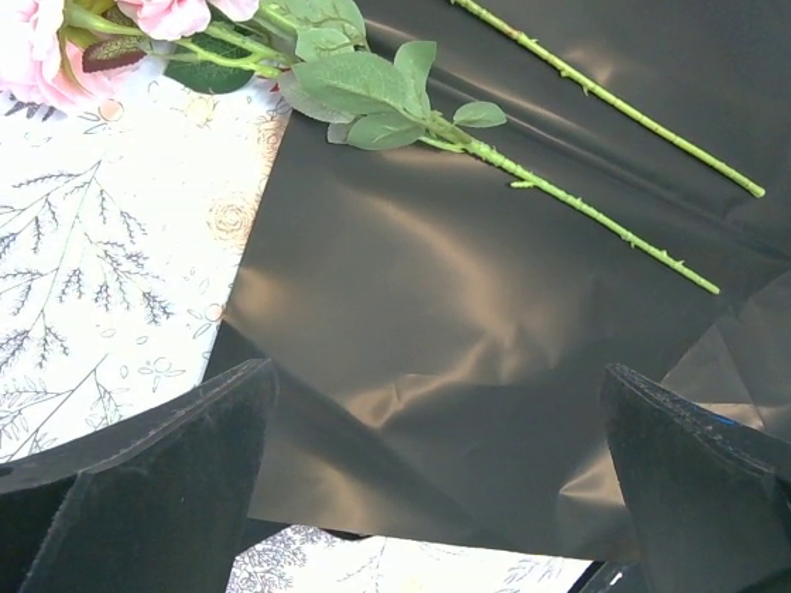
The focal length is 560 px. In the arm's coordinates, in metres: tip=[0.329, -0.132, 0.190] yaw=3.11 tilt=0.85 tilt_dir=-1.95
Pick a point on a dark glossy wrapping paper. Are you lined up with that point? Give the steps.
Dark glossy wrapping paper: at (441, 309)
Where the gripper would land if lowered straight down: (332, 313)
Error right in the picture ~ 0.064 m
Error up in the picture ~ 0.000 m
Picture right, in the arm's axes = (cos(yaw), sin(yaw)) = (cos(3.11), sin(3.11)) = (-1.000, 0.032)
Picture up, in the arm's axes = (-sin(yaw), cos(yaw)) = (-0.032, -1.000)
Move = error right * picture right + error up * picture up = 0.064 * (-1.000, 0.032) + 0.000 * (-0.032, -1.000) = (-0.064, 0.002) m
Target = tip + move = (0.329, -0.132) + (-0.064, 0.002) = (0.265, -0.130) m
Length of the move = sqrt((-0.064)**2 + 0.002**2) = 0.064 m
Lined up (within 0.02 m)? 0.064 >= 0.02, so no
